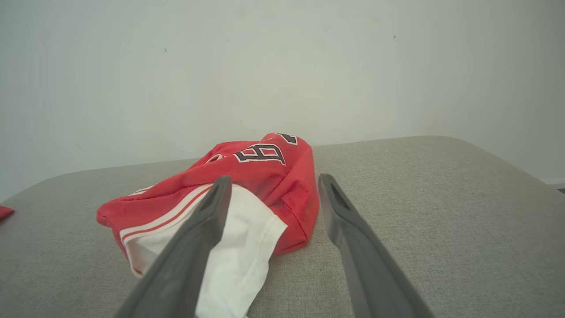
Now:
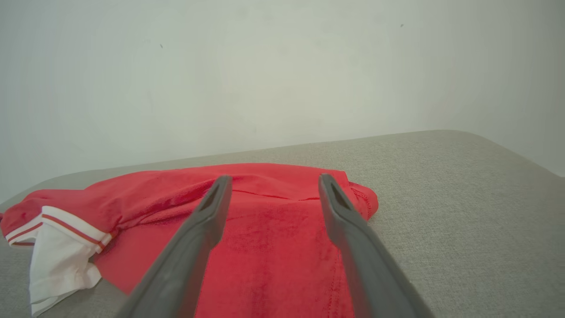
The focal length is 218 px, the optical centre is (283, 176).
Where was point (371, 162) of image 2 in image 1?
[364, 164]
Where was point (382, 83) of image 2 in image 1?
[376, 91]
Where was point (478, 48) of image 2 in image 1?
[467, 59]
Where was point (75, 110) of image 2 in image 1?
[80, 110]
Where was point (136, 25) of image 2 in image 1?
[142, 30]
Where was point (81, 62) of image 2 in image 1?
[88, 64]
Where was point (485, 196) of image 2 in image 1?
[466, 196]
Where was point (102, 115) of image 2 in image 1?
[106, 115]
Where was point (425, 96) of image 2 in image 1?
[417, 103]
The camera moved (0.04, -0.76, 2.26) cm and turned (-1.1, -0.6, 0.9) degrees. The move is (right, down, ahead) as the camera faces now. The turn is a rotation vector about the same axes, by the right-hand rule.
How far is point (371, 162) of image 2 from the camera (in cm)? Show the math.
Match in image 1: (364, 164)
Lens distortion: small
With the camera's turn undone = (364, 164) rotated by (1.1, 0.6, -0.9) degrees = (366, 158)
Disparity in x = 366 - 371 = -5 px, too small to triangulate
Depth by eye ≈ 34.9 cm
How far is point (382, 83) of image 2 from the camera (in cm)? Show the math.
Match in image 1: (376, 91)
Lens distortion: small
With the camera's turn undone = (376, 91) rotated by (1.1, 0.6, -0.9) degrees = (378, 84)
Disparity in x = 378 - 382 = -4 px, too small to triangulate
Depth by eye ≈ 55.0 cm
